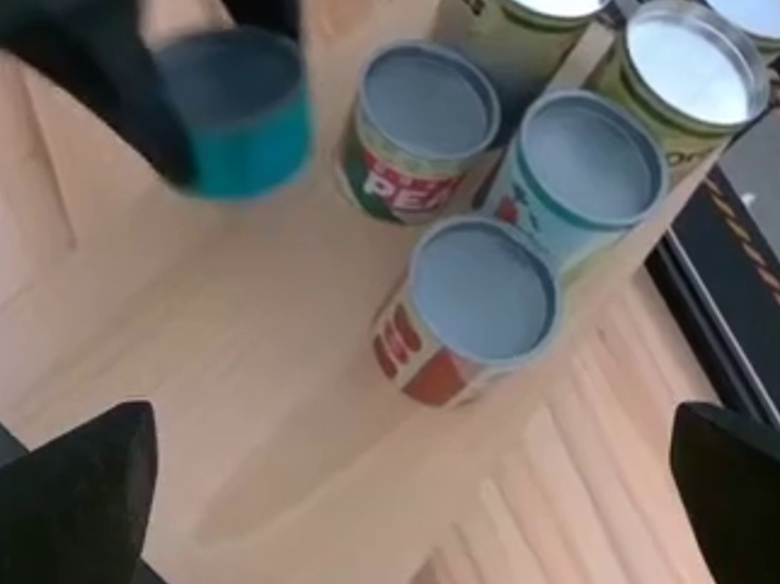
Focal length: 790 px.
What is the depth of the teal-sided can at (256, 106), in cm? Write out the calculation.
True size: about 4.4 cm
Opposite edges: (183, 125), (308, 94)
Apparent size = sqrt((308 - 183)^2 + (125 - 94)^2) = 129 px
Depth = focal length * true size / apparent size = 790 * 4.4 / 129 = 26.9 cm
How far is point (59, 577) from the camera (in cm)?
7.7
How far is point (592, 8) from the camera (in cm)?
33.4
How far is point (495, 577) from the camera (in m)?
0.467
